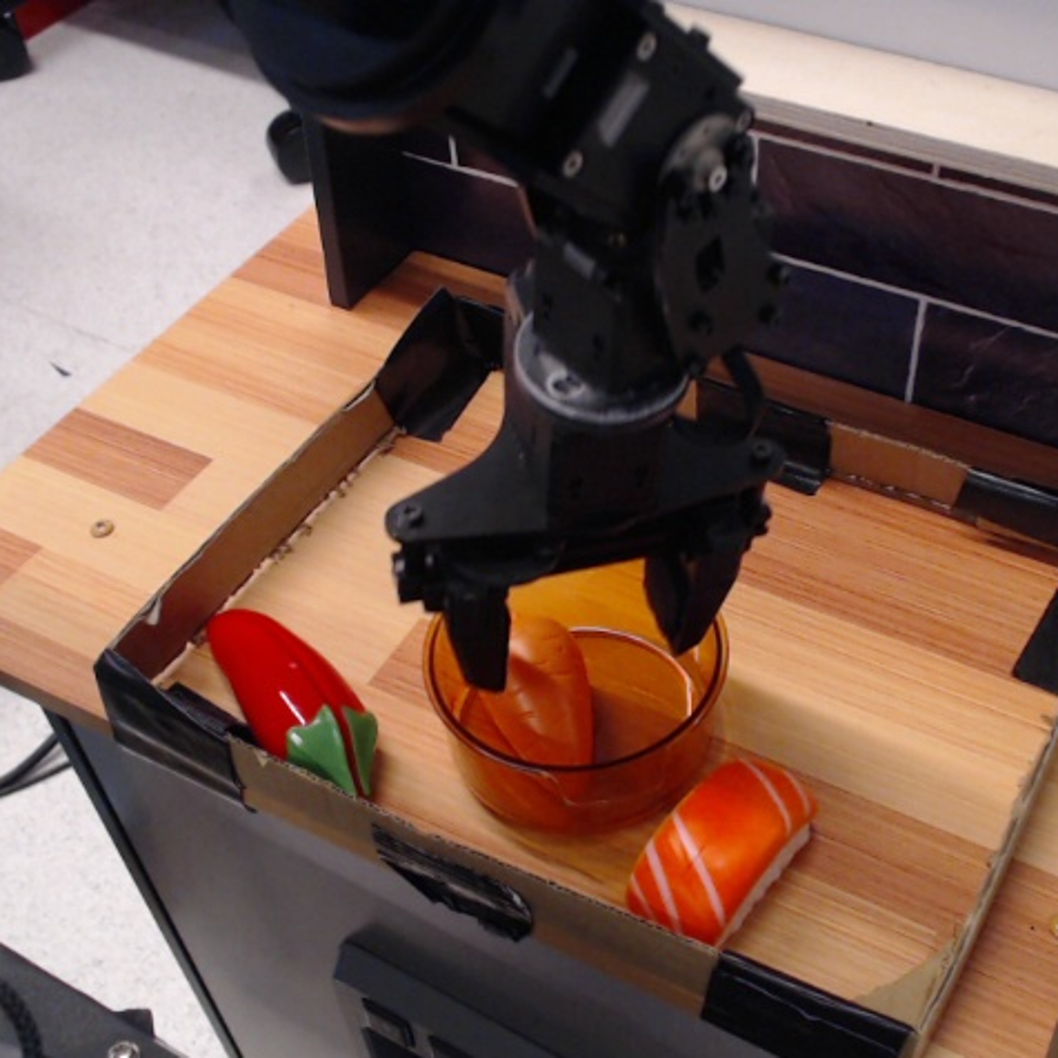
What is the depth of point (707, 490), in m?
0.342
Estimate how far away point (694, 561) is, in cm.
35.7
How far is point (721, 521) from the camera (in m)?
0.354
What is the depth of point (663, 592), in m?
0.391
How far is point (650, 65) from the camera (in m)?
0.224
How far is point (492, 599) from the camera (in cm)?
33.7
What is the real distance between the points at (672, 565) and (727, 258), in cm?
12.4
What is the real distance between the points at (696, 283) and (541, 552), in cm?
10.2
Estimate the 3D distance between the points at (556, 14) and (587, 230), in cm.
7.1
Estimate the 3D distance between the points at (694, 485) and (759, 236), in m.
0.083
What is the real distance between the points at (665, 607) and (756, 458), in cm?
6.3
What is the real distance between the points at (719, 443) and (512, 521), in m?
0.060
